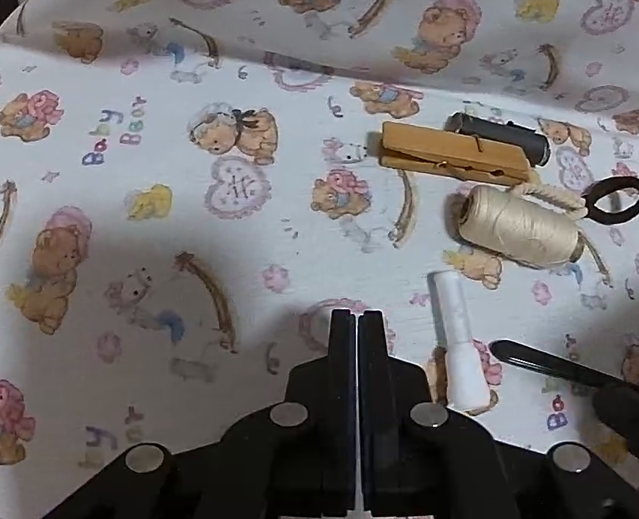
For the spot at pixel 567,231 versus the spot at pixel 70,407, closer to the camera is the spot at pixel 70,407.
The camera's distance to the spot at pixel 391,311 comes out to 16.5 centimeters.
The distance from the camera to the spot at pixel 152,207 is 16.6 centimeters.
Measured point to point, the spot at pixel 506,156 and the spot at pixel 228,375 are 14.5 centimeters apart.
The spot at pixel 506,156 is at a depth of 18.6 centimeters.
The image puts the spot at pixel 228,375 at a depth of 14.7 centimeters.
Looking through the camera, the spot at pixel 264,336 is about 15.4 centimeters away.
